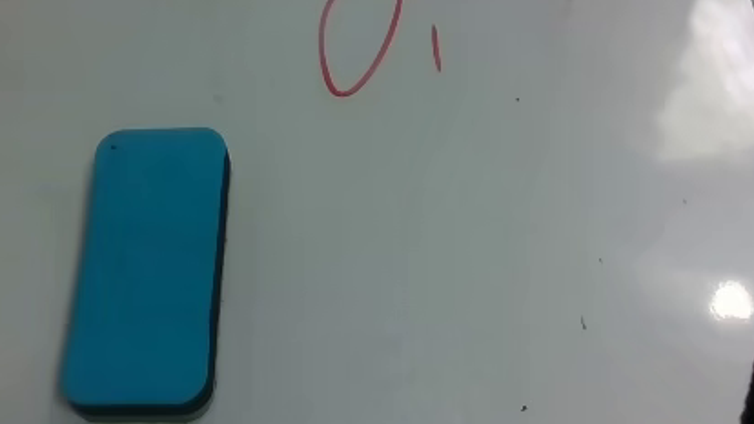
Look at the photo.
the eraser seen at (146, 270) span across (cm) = 5.4
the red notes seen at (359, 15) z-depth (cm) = 46.2
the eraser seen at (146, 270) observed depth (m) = 0.394
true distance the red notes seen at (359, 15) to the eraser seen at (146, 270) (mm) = 148
